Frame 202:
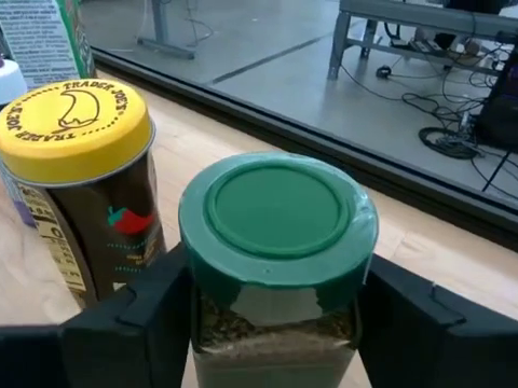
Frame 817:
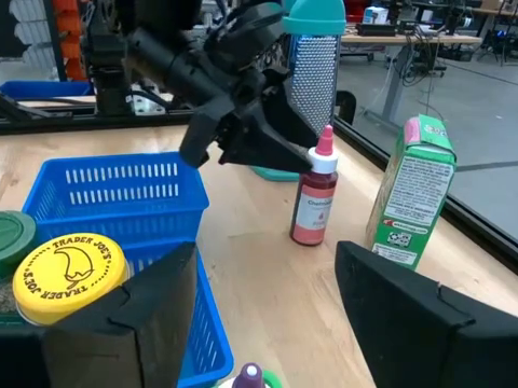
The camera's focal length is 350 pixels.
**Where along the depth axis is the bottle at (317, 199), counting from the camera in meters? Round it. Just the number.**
0.32

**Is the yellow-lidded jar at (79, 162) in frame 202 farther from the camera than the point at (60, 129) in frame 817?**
no

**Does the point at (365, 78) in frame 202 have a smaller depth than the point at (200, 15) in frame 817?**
no

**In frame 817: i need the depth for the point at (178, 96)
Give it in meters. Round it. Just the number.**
0.32

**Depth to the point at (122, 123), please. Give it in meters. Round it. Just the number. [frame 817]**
0.56

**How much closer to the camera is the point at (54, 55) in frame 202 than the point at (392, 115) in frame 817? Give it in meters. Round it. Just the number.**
2.89

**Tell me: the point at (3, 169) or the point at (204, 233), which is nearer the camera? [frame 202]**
point at (204, 233)

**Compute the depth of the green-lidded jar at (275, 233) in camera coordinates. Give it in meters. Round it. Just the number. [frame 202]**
0.07

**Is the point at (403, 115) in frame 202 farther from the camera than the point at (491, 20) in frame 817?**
no

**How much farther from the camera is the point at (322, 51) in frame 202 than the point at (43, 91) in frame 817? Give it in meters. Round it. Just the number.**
1.08

